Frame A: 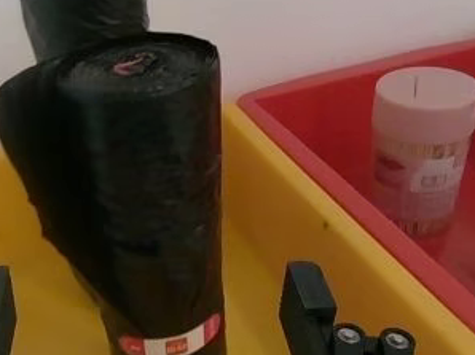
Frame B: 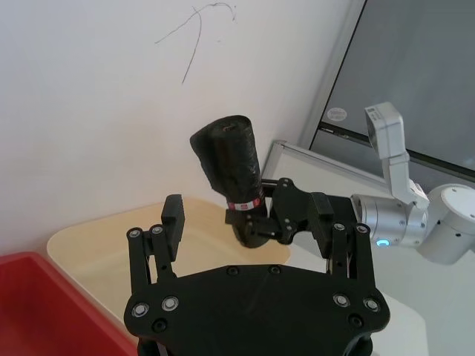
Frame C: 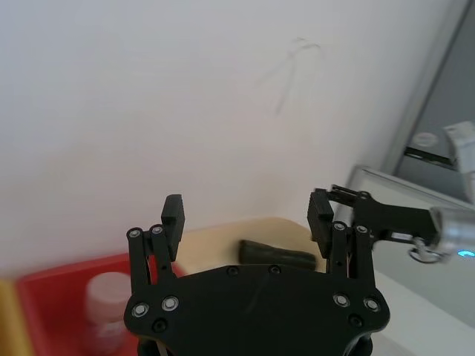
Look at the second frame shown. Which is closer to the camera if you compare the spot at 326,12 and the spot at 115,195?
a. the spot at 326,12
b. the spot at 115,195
b. the spot at 115,195
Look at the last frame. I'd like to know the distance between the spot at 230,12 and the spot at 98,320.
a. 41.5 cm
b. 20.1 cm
a. 41.5 cm
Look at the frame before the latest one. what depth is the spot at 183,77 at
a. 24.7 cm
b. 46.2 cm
b. 46.2 cm
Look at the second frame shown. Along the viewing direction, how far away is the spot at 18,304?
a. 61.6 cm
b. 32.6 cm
b. 32.6 cm
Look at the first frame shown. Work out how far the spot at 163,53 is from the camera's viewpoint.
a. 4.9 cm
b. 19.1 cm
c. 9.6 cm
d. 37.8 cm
b. 19.1 cm
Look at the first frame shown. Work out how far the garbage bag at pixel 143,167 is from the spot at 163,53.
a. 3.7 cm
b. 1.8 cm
a. 3.7 cm
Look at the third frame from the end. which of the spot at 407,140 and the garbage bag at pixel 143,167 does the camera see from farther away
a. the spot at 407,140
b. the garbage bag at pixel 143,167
a. the spot at 407,140
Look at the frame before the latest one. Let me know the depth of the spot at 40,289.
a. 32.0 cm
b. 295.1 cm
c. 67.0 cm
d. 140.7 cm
a. 32.0 cm
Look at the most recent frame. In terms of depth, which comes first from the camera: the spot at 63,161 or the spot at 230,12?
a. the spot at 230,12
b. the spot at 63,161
b. the spot at 63,161
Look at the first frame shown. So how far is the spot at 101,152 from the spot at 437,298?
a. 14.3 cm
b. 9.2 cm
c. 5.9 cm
a. 14.3 cm
